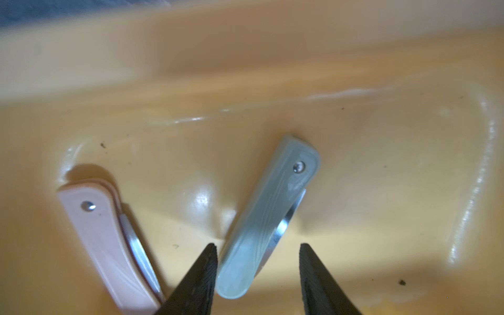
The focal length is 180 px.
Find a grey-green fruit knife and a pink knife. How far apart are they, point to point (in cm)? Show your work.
Grey-green fruit knife: at (258, 218), depth ≈ 9.3 cm
Pink knife: at (100, 240), depth ≈ 9.7 cm
Difference in the image plane ≈ 8.7 cm
Depth difference = 9.7 − 9.3 = 0.4 cm
Total distance = √(difference in the image plane² + depth difference²) = √(8.7² + 0.4²) = 8.7 cm
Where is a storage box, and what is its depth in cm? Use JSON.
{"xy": [382, 131], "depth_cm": 9.2}
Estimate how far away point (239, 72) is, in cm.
8.2
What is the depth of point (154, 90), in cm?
8.2
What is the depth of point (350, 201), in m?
0.10
